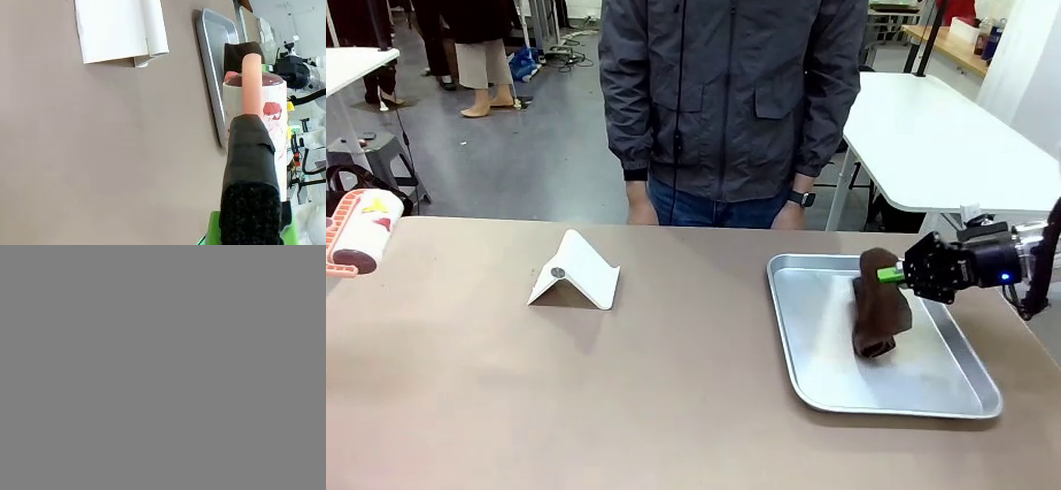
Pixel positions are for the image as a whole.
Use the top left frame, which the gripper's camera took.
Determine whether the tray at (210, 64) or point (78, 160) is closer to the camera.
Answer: Point (78, 160)
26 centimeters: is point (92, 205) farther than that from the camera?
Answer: Yes
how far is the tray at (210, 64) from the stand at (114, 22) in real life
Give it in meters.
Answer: 0.402 meters
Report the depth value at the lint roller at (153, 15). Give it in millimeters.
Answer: 473 millimeters
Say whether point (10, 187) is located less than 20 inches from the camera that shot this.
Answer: Yes
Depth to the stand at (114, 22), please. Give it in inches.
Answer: 18.6 inches
